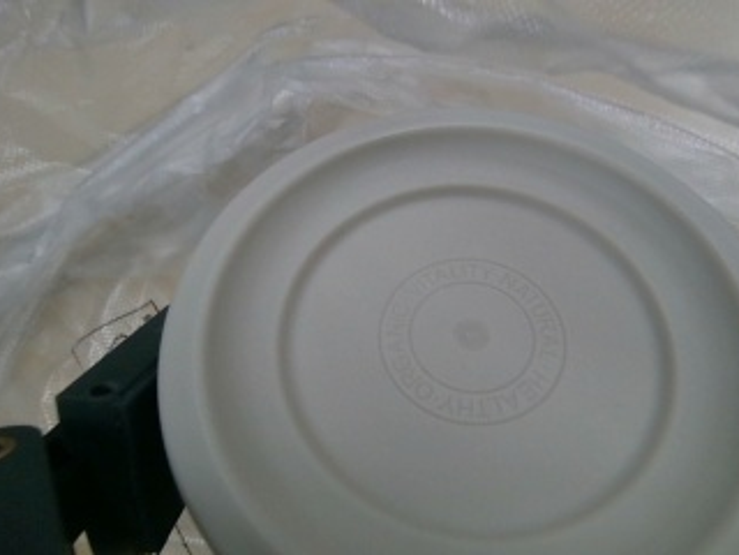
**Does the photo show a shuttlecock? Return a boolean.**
false

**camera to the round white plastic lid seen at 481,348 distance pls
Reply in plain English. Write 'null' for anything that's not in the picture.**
Looks like 7.1 cm.

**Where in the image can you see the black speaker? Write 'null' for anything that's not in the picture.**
null

